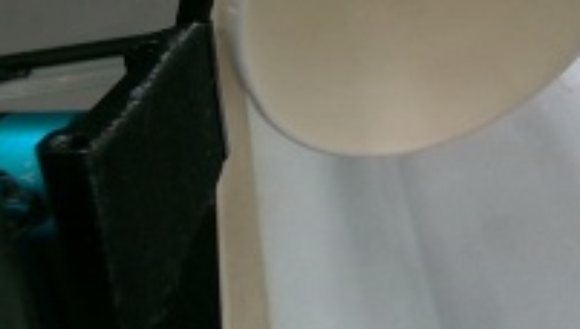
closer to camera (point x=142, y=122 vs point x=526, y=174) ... Point x=142, y=122.
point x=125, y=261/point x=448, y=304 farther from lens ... Point x=448, y=304.
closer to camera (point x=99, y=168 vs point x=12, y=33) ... Point x=99, y=168.
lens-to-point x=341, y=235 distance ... 23.1 cm.
